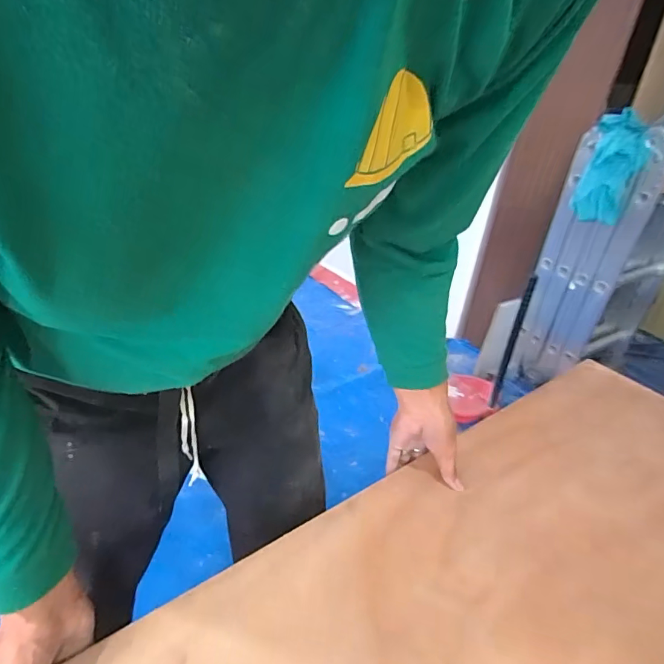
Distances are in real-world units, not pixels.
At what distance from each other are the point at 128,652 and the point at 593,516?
60.1 centimetres

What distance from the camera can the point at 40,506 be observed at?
36.5 centimetres

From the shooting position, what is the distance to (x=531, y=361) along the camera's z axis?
1.793 meters

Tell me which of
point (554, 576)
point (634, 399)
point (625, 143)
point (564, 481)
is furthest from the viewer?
point (625, 143)

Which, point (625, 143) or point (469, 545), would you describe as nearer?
point (469, 545)

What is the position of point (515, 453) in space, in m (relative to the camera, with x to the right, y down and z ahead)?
(0.293, 0.199, 0.722)

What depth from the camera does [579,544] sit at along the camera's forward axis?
0.577m

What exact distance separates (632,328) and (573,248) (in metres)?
0.481

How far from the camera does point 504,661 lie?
1.451 feet

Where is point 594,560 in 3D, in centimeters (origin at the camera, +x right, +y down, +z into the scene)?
(32.9, 29.0, 55.8)

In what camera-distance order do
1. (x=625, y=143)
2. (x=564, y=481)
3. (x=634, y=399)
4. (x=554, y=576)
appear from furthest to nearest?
(x=625, y=143) → (x=634, y=399) → (x=564, y=481) → (x=554, y=576)

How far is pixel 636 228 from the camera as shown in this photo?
1415mm

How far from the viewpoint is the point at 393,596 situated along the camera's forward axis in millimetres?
490

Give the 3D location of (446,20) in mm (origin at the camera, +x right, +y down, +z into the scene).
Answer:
(52, -142, 224)

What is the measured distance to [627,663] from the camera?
0.452 metres

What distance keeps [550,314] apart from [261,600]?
4.983 feet

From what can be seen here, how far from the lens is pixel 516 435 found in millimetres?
761

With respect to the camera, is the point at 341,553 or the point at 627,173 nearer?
the point at 341,553

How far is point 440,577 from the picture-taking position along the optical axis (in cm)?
51.2

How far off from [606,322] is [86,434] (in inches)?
72.91

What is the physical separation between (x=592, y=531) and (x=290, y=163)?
62.6 centimetres

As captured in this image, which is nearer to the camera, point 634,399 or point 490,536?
point 490,536

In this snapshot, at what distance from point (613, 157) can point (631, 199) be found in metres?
0.126
